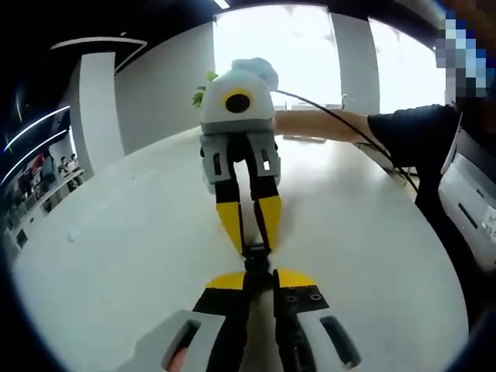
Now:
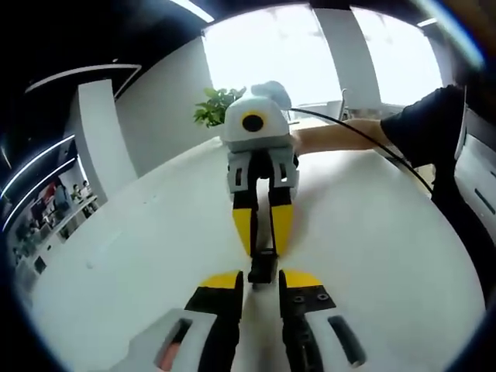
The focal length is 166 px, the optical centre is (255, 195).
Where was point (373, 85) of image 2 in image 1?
[375, 96]
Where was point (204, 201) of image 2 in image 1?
[192, 185]
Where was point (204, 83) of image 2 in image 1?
[207, 67]
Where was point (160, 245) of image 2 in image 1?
[142, 225]
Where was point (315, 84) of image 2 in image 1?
[317, 85]
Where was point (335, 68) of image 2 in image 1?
[341, 73]
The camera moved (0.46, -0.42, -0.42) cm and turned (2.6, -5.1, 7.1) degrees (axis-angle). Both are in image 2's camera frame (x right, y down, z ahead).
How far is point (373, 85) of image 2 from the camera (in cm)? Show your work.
Same point in image 1: (375, 96)
Lens distortion: too large to triangulate
Estimated depth ~ 158.7 cm
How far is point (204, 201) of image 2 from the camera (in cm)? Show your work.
Same point in image 1: (192, 185)
Lens distortion: small
Corrected for the turn = (192, 185) rotated by (-2.6, 5.1, -7.1) degrees = (208, 199)
Disparity in x = 208 - 204 = 4 px, too small to triangulate
Estimated depth ~ 31.0 cm
